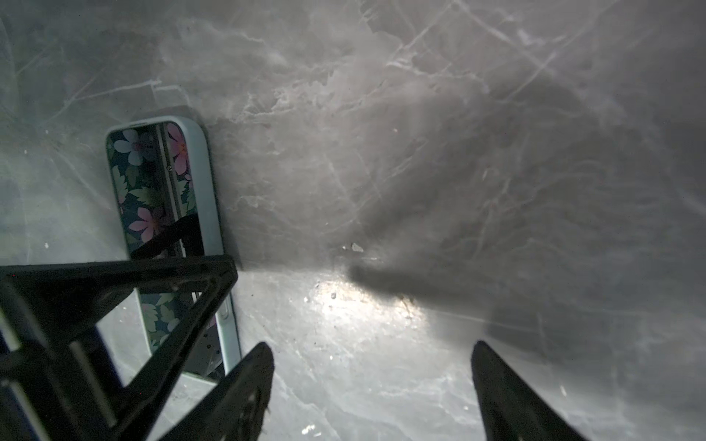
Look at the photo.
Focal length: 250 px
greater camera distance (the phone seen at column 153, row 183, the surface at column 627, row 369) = The phone seen at column 153, row 183
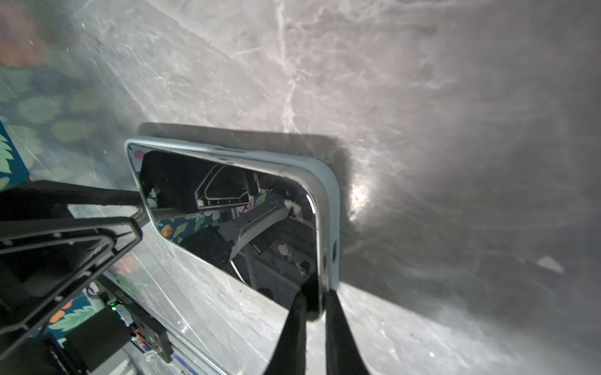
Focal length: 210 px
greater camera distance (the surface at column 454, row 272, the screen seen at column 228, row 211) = The screen seen at column 228, row 211
